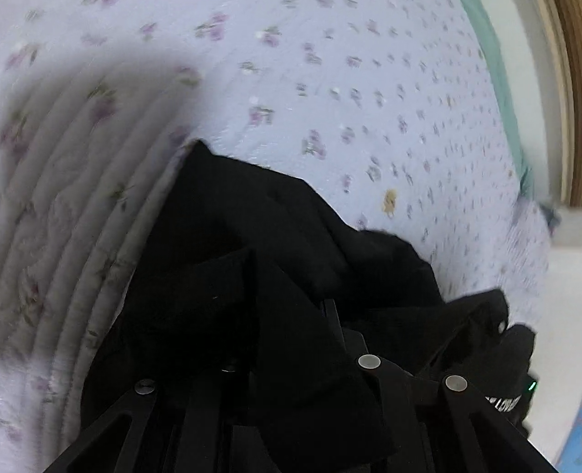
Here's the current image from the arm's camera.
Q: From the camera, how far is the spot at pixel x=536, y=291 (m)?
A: 0.630m
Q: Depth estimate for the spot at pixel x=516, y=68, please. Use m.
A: 0.447m
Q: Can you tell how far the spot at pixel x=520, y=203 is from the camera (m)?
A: 0.648m
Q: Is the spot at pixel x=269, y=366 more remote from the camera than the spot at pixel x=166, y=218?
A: No
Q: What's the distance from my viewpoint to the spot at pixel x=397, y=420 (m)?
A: 0.055m
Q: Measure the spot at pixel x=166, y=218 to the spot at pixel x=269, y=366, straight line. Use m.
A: 0.075m
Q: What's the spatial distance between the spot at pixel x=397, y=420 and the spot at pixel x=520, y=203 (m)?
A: 0.912m
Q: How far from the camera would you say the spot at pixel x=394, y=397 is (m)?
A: 0.063m
